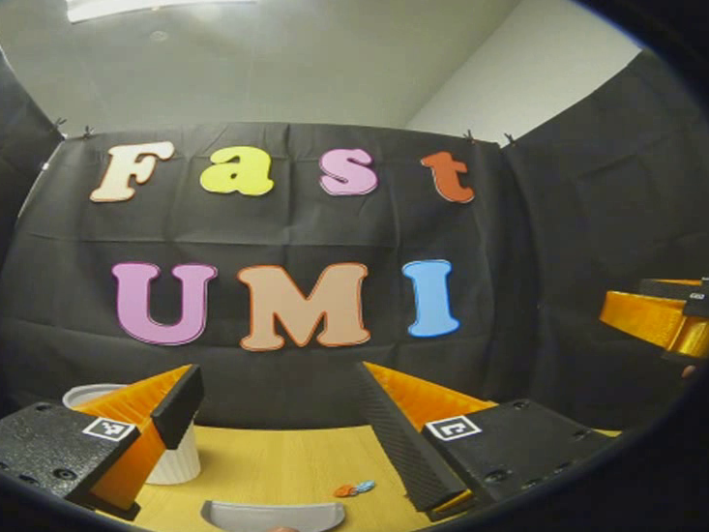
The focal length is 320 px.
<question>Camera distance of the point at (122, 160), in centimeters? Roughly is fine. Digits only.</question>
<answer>86</answer>
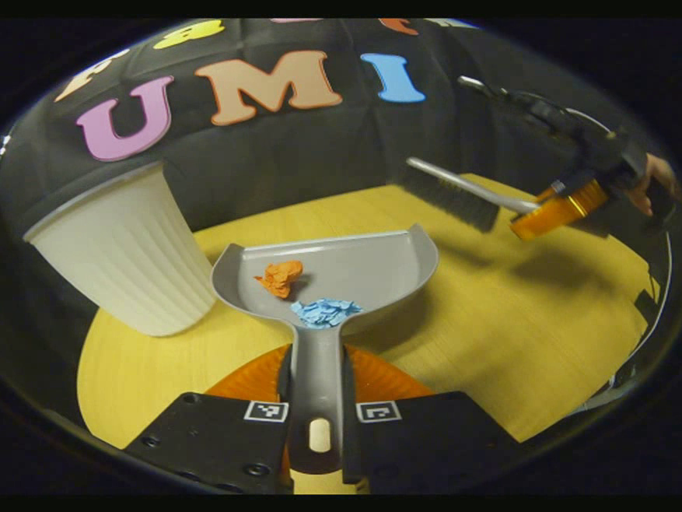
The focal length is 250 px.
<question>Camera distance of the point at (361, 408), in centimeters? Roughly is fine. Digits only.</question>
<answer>7</answer>
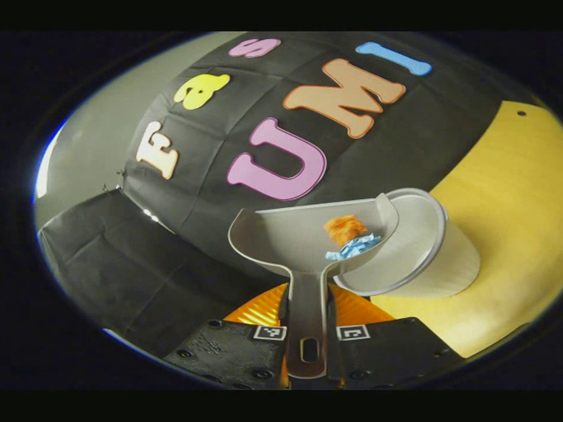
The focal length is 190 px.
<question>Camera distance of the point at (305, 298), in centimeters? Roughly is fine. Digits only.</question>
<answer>11</answer>
